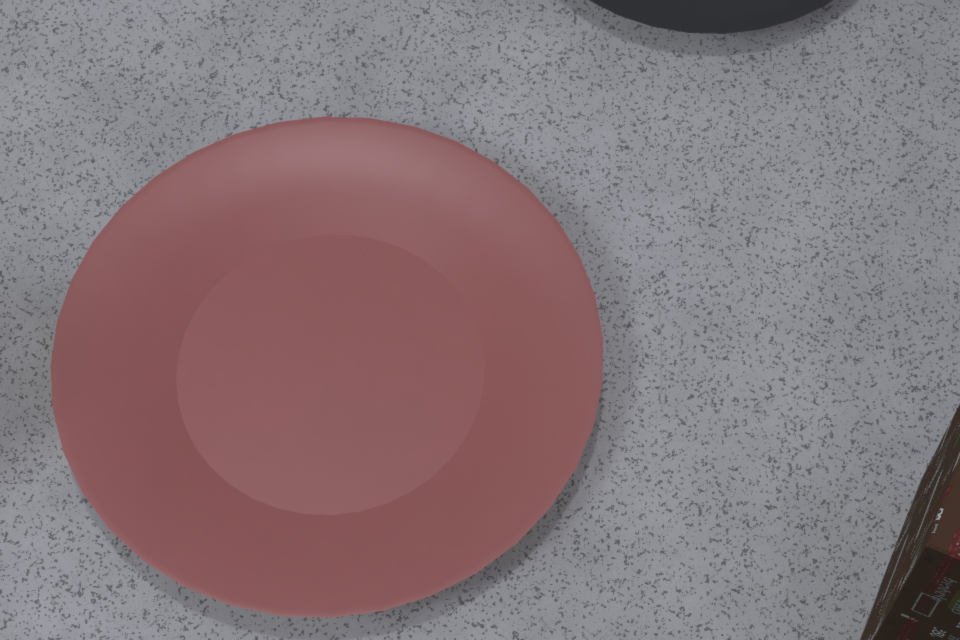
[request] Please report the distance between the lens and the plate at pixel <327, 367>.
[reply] about 727mm
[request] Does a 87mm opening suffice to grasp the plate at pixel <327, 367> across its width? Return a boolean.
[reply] false
